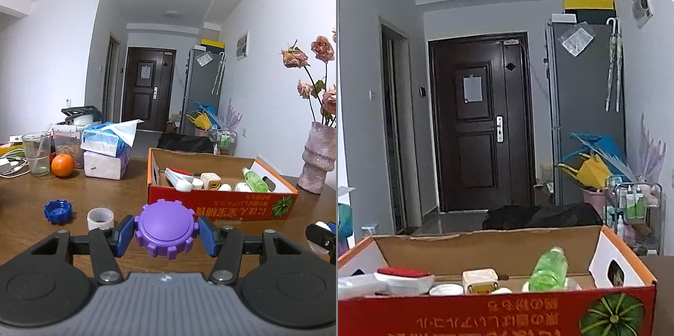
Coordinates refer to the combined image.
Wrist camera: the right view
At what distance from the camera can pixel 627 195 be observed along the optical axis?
1.930 metres

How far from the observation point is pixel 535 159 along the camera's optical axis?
4.902m

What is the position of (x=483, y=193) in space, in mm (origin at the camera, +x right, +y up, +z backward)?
(-281, -301, -4989)

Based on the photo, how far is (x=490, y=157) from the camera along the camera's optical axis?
4.943 metres

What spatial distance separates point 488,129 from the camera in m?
4.923

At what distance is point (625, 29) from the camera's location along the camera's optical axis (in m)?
2.796

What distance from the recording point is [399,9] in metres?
4.026

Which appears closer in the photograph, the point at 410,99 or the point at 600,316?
the point at 600,316

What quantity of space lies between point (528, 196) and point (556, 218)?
10.848 feet

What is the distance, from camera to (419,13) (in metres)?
4.700

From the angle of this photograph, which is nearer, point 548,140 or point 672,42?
point 672,42

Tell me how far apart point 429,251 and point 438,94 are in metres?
4.553

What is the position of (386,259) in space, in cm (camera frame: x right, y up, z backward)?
(-17.1, -12.7, -56.0)

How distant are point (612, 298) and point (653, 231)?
5.997 feet

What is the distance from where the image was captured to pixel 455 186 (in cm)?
500.5

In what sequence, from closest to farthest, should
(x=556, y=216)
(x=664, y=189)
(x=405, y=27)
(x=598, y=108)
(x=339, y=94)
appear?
(x=556, y=216)
(x=664, y=189)
(x=339, y=94)
(x=598, y=108)
(x=405, y=27)

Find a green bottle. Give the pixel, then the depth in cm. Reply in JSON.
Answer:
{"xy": [549, 269], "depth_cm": 36.3}

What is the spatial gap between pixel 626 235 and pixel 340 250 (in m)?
1.697
